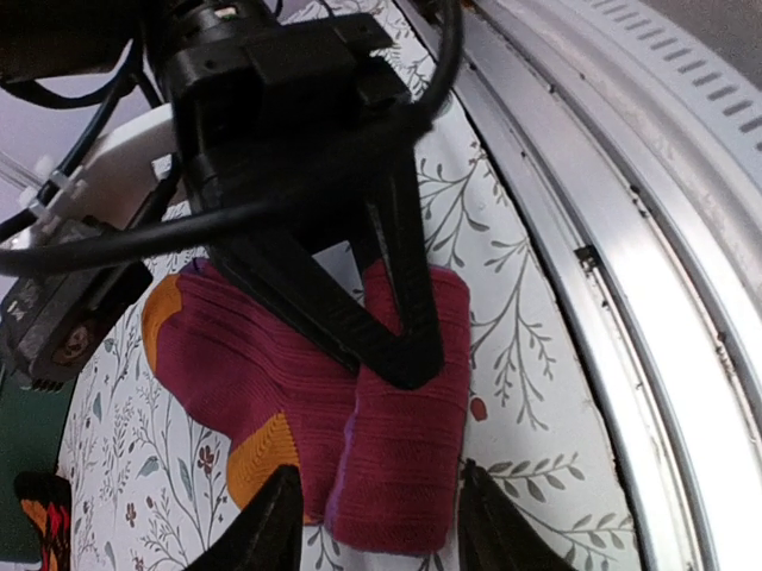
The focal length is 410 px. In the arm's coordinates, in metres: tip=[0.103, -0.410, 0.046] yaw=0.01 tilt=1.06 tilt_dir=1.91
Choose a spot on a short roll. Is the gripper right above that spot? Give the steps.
Short roll: at (399, 464)
Going straight down, the gripper lands at: (394, 485)
Error right in the image ≈ 0.001 m
Error up in the image ≈ 0.006 m
Image right, in the arm's axes = (cos(yaw), sin(yaw)) = (cos(0.01), sin(0.01)) = (1.000, 0.010)
Image up, in the arm's axes = (-sin(yaw), cos(yaw)) = (-0.010, 1.000)
Move = error right × image right + error up × image up = 0.001 × (1.000, 0.010) + 0.006 × (-0.010, 1.000) = (0.001, 0.006) m
Target = tip + move = (0.103, -0.410) + (0.001, 0.006) = (0.104, -0.404) m
Distance to move = √(0.001² + 0.006²) = 0.006 m
Lined up (within 0.02 m)? 0.006 < 0.02, so yes
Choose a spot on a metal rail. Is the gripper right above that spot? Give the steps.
Metal rail: at (619, 274)
Going straight down, the gripper lands at: (394, 485)
Error right in the image ≈ 0.072 m
Error up in the image ≈ 0.060 m
Image right, in the arm's axes = (cos(yaw), sin(yaw)) = (cos(0.01), sin(0.01)) = (1.000, 0.010)
Image up, in the arm's axes = (-sin(yaw), cos(yaw)) = (-0.010, 1.000)
Move = error right × image right + error up × image up = 0.072 × (1.000, 0.010) + 0.060 × (-0.010, 1.000) = (0.071, 0.061) m
Target = tip + move = (0.103, -0.410) + (0.071, 0.061) = (0.174, -0.349) m
Distance to move = √(0.071² + 0.061²) = 0.094 m
Lined up (within 0.02 m)? 0.094 ≥ 0.02, so no
